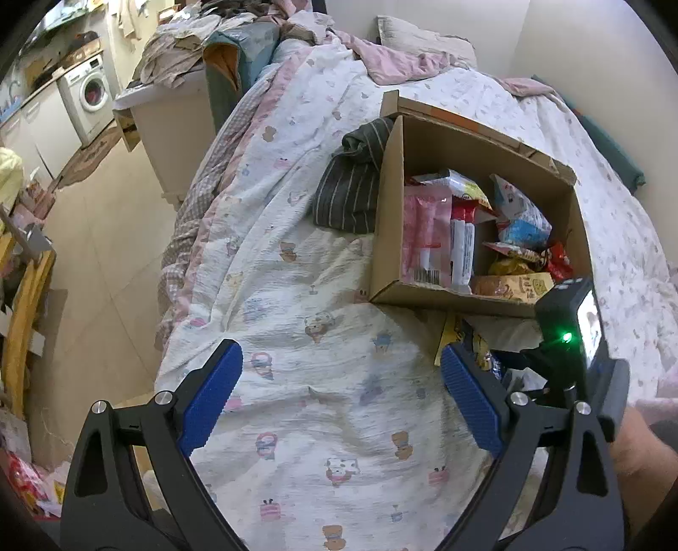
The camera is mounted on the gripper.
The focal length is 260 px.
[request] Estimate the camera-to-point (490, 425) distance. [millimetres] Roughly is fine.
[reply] 61
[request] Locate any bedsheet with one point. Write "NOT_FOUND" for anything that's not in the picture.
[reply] (322, 382)
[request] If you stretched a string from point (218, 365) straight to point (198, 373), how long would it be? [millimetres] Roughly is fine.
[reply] 9
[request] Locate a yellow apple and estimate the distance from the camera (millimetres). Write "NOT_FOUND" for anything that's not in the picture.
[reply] NOT_FOUND
